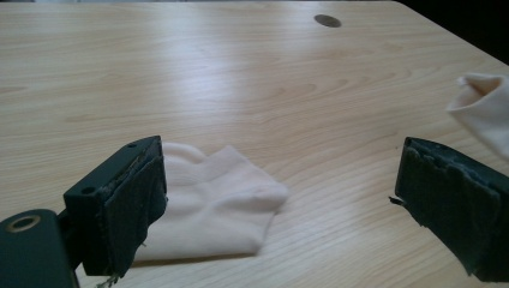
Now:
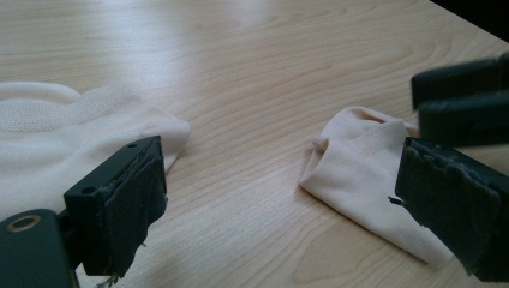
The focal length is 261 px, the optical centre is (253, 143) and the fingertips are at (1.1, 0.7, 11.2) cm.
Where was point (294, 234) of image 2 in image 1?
out of view
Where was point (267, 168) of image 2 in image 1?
[343, 230]
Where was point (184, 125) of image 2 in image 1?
[283, 189]
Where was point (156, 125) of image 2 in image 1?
[263, 188]
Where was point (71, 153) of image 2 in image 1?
[204, 205]
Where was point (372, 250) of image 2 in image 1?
out of view
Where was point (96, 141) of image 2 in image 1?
[220, 196]
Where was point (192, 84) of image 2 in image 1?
[281, 147]
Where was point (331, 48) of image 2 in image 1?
[397, 114]
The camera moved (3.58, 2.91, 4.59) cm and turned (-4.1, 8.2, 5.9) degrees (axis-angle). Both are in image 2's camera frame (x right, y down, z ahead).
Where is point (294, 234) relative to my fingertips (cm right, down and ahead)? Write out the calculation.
In image 1: out of view, so can't triangulate
Depth ≈ 13.3 cm
Right of the camera = (x - centre x) × depth / focal length = (294 - 253) × 13.3 / 261 = 2.1 cm
Down from the camera = (y - centre y) × depth / focal length = (234 - 143) × 13.3 / 261 = 4.6 cm
Offset = (right, down, depth) - fingertips = (2.1, 4.6, 13.3) - (1.1, 0.7, 11.2) = (1.0, 3.9, 2.1) cm
If I closed now, would that point be between the fingertips? no
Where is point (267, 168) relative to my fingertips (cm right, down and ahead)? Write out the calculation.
In image 1: (343, 230)
Lens distortion: small
Without the rotation = (343, 230) rotated by (4.1, -8.2, -5.9) degrees = (309, 200)
Disparity in x = 309 - 267 = 42 px
Pixels from centre = 309 - 253 = 56 px
Depth = (focal length × move right - pixels from centre × move ahead) / disparity = (261 × 3.58 - 56 × 4.59) / 42 = (934.38 - 257.04) / 42 = 677.34 / 42 = 16.1 cm
Right of the camera = (x - centre x) × depth / focal length = (267 - 253) × 16.1 / 261 = 0.9 cm
Down from the camera = (y - centre y) × depth / focal length = (168 - 143) × 16.1 / 261 = 1.5 cm
Offset = (right, down, depth) - fingertips = (0.9, 1.5, 16.1) - (1.1, 0.7, 11.2) = (-0.2, 0.8, 4.9) cm
If I closed now, would that point be between the fingertips? no
